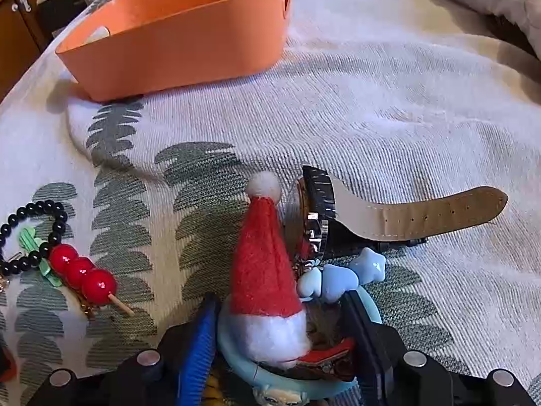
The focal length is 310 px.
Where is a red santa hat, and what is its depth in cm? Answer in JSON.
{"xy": [267, 312], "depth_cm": 9.8}
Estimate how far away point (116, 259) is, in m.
0.157
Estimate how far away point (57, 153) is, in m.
0.203
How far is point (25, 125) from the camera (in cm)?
22.3
